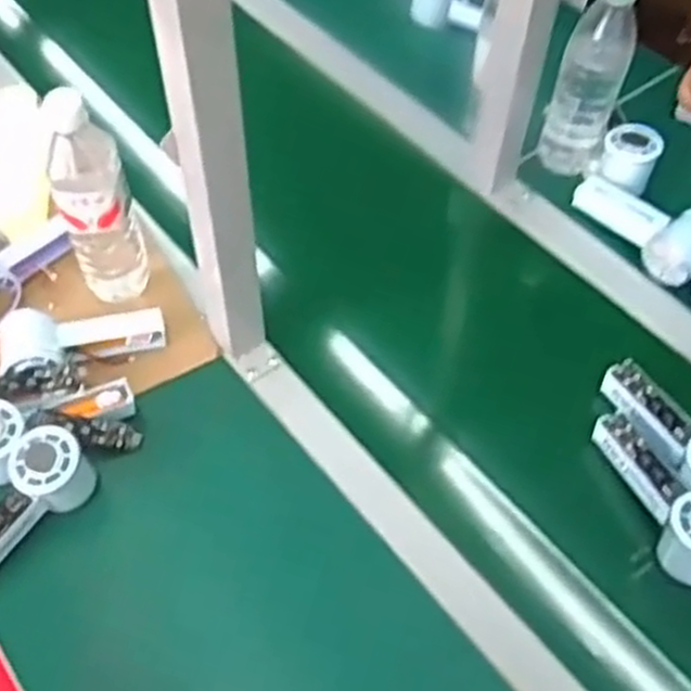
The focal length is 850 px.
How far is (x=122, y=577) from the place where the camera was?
0.70 m

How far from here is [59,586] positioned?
2.256 feet

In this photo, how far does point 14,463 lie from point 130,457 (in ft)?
0.33

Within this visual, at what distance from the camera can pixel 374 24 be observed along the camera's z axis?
1109 mm

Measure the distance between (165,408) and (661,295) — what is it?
48.6 cm

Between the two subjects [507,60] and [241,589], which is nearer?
[241,589]

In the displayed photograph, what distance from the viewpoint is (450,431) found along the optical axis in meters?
1.22

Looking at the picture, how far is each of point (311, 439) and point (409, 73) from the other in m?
0.55

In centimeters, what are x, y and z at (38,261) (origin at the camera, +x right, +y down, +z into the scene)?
(-30.5, -8.3, 82.7)

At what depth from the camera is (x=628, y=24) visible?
81.0 cm

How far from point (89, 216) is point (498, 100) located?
40.1 cm

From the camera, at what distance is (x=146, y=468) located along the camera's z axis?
2.390 feet

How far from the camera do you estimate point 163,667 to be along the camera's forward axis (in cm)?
68.3

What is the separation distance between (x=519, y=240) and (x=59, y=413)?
57.2cm

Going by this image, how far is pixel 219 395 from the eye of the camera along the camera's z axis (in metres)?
0.76

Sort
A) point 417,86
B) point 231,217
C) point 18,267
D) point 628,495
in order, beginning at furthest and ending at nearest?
1. point 417,86
2. point 18,267
3. point 628,495
4. point 231,217

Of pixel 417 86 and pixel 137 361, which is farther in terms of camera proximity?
pixel 417 86

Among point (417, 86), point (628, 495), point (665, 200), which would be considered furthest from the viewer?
point (417, 86)

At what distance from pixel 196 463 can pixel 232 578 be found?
0.337 feet

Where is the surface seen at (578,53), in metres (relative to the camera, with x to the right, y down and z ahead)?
(0.224, -0.282, 0.847)

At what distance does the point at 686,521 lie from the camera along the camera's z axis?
2.189 ft

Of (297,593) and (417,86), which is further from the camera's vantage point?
(417,86)

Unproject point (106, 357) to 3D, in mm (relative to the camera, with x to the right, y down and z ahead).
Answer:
(-223, 11, 779)
